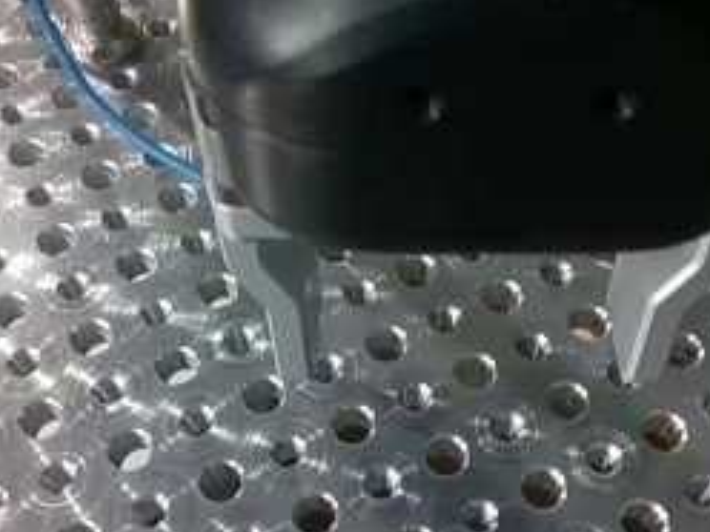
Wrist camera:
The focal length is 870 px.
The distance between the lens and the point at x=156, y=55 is 23.8 centimetres.
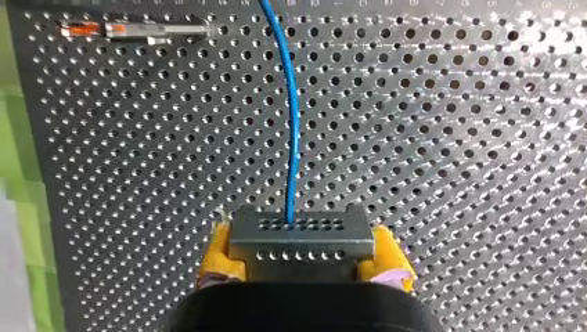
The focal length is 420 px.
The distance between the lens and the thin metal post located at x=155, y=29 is 26.2 centimetres.
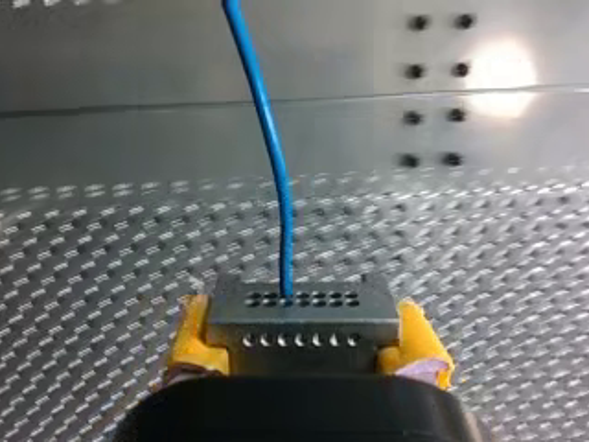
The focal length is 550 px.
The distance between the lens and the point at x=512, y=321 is 43.5 centimetres.
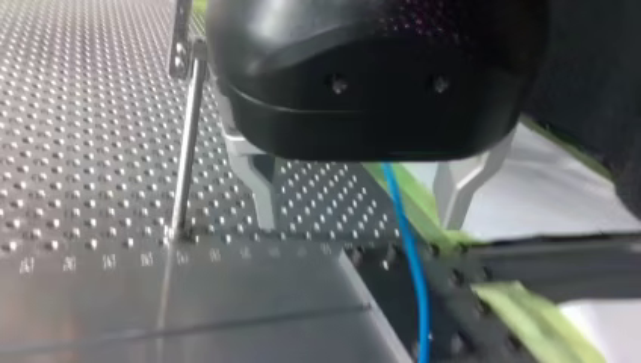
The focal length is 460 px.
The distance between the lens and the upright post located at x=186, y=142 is 26.5 centimetres.
